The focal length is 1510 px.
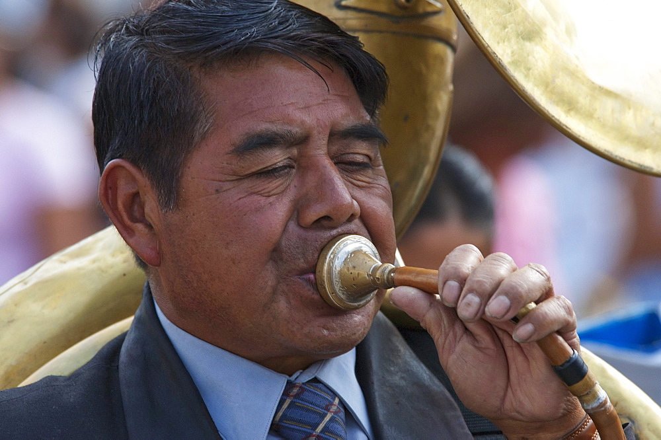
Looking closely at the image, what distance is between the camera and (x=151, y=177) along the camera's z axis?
3131mm

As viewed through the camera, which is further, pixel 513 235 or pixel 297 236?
pixel 513 235

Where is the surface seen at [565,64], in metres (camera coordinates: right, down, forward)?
(0.42, -0.28, 2.70)

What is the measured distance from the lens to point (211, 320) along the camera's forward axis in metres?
3.02

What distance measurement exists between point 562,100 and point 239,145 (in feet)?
2.12

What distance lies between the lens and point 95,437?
9.33 feet

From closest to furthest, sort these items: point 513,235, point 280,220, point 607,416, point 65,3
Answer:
point 607,416 → point 280,220 → point 65,3 → point 513,235

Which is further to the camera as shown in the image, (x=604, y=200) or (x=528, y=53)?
(x=604, y=200)

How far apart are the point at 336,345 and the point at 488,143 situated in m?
6.94

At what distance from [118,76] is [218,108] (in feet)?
1.25

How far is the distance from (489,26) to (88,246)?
163cm

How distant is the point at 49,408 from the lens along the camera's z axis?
115 inches

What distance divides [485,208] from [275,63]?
4046 mm

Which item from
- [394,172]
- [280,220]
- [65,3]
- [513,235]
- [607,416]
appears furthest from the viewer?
[513,235]

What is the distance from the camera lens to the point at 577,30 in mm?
2779

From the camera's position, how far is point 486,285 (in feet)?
7.64

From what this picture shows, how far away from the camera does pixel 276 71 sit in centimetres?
298

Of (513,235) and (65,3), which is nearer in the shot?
(65,3)

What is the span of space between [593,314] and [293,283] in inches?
282

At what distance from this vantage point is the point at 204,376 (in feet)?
10.1

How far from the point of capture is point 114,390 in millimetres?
3064

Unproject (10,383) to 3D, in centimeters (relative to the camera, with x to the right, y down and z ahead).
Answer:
(-72, 37, 339)

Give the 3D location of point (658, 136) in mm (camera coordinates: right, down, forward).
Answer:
(614, -156, 2822)
